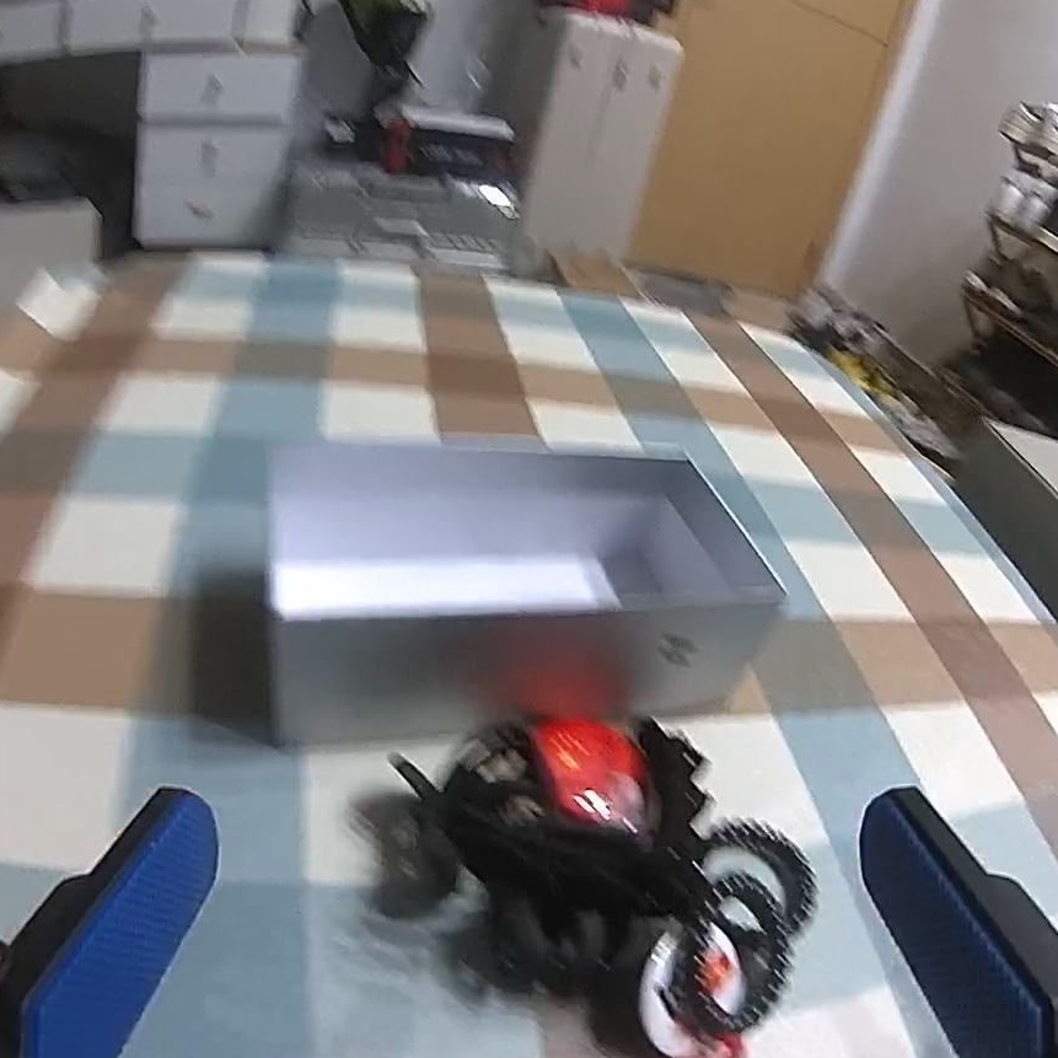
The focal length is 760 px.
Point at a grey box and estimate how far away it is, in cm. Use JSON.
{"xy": [384, 624], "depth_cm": 21.3}
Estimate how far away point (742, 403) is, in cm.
54.6
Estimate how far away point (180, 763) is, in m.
0.227
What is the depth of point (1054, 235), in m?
1.189
